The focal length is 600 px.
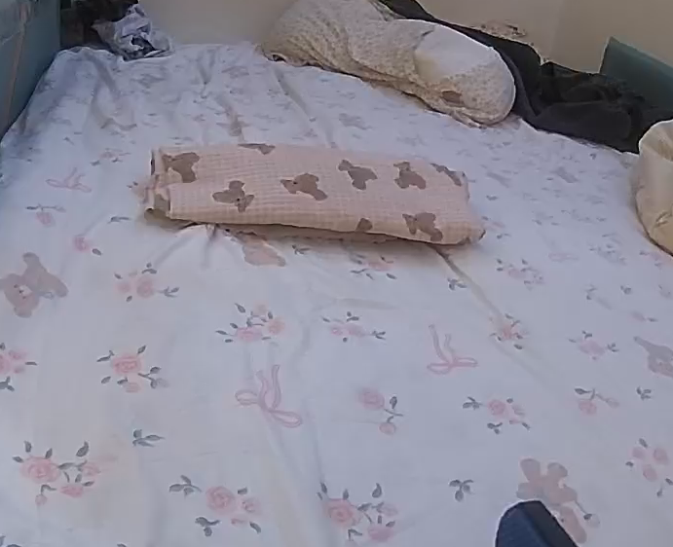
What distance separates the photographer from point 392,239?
2.056ft

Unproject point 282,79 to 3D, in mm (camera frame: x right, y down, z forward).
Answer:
(-98, -391, 1162)

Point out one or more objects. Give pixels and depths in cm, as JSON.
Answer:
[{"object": "pillow", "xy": [392, 54], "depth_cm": 122.3}, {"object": "white floral sheet", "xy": [335, 439], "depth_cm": 38.9}]

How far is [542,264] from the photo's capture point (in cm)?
65.4

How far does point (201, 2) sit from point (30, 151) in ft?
3.115

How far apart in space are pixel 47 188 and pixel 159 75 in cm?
59.8

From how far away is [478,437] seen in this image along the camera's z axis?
0.417 metres

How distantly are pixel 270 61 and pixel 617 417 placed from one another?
3.515ft

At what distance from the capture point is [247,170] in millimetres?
598

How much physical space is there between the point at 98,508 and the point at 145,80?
2.918 ft

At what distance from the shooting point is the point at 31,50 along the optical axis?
30.81 inches

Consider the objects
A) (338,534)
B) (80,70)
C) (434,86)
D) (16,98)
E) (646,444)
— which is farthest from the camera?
(434,86)

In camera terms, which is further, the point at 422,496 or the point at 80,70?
the point at 80,70

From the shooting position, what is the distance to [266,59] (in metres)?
1.290

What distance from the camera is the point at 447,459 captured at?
39.5 centimetres

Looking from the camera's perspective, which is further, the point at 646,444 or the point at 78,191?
the point at 78,191

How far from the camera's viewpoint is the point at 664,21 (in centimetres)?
133.7

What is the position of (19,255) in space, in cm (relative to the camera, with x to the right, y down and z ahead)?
(-25.9, -1.9, 44.8)
